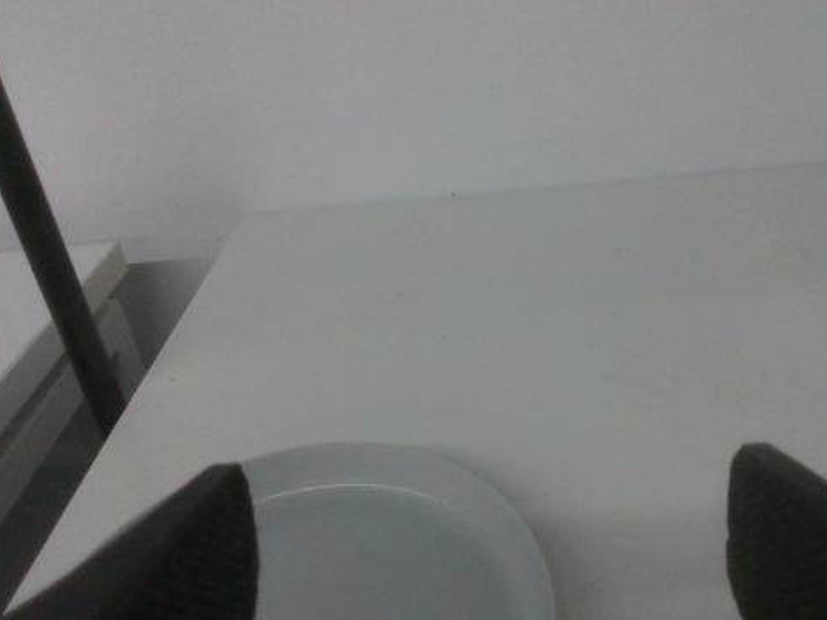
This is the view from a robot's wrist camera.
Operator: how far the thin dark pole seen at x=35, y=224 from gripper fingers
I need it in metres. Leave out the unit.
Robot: 0.352
